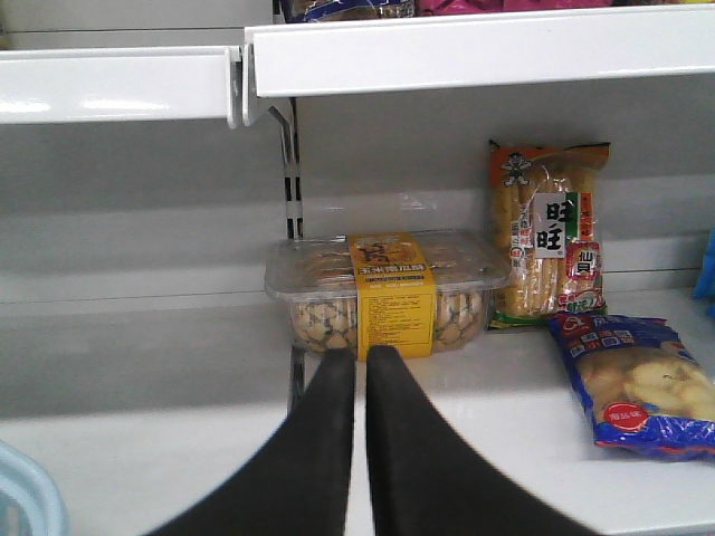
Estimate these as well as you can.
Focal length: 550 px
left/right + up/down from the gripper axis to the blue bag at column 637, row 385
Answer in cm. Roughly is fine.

22 centimetres to the right, 19 centimetres down

